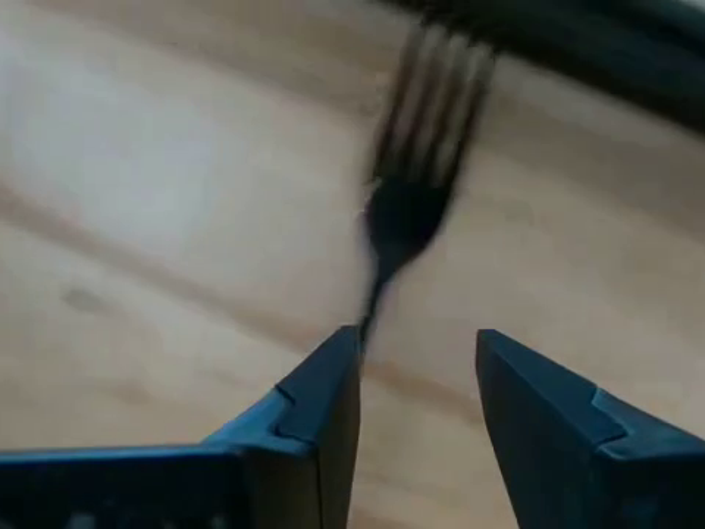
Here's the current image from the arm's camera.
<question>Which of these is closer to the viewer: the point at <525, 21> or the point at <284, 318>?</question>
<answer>point at <525, 21></answer>
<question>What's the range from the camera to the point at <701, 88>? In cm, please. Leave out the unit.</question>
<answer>10.7</answer>
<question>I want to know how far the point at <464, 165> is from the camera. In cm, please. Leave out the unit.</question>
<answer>12.4</answer>
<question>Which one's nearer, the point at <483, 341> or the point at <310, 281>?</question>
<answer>point at <483, 341></answer>
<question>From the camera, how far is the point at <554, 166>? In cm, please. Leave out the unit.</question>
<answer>12.1</answer>
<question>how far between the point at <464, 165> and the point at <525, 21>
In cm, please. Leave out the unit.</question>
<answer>3.6</answer>
